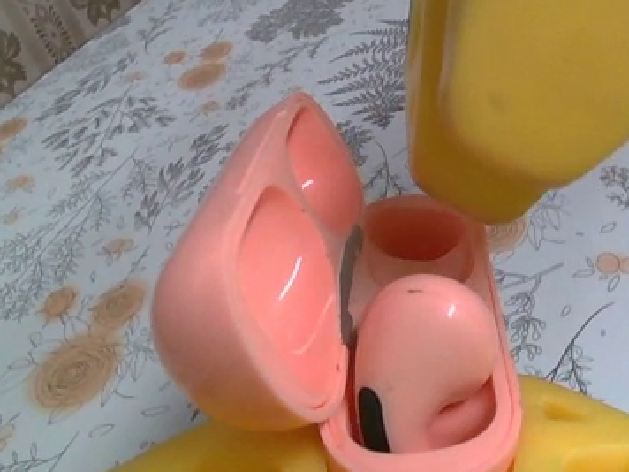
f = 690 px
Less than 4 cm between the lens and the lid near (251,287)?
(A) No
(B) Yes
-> (A)
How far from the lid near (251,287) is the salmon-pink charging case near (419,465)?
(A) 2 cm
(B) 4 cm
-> (A)
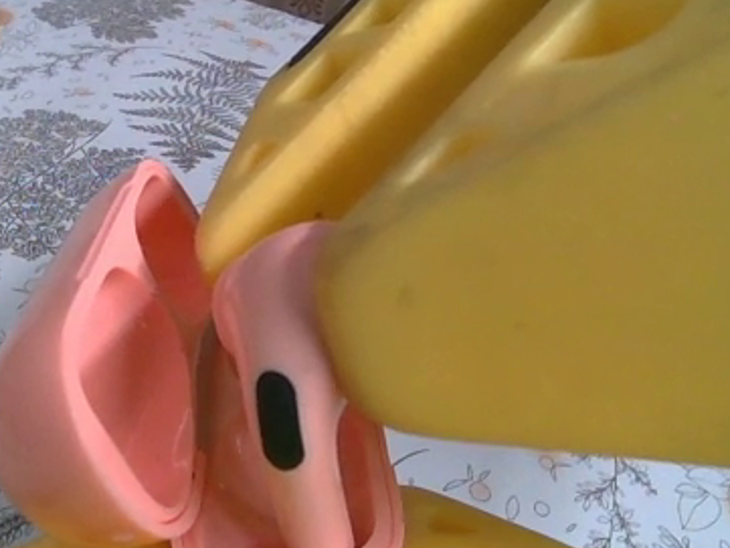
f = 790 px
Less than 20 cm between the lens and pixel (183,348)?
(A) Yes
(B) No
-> (A)
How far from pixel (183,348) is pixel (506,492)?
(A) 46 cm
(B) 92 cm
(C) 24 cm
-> (C)
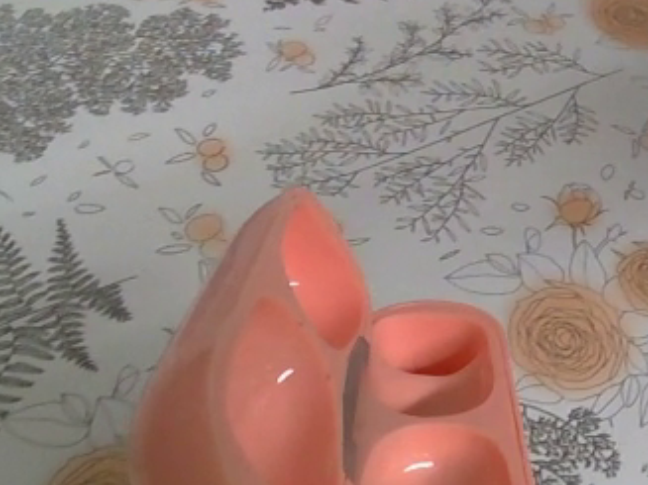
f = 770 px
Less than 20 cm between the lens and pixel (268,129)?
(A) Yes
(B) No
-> (B)
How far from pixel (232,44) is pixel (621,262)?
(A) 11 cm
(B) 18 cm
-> (B)
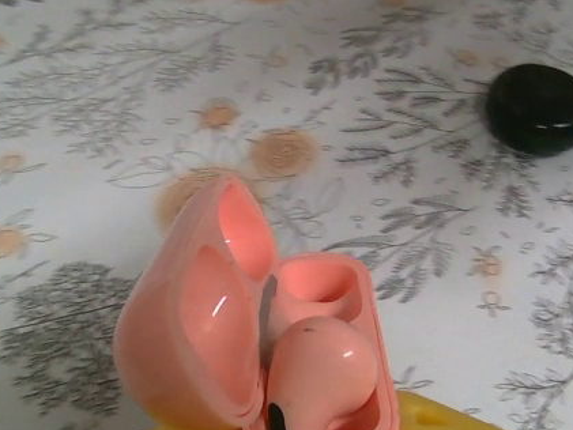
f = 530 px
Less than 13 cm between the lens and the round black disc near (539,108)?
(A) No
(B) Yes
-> (A)
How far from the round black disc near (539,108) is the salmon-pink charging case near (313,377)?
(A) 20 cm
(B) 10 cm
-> (A)
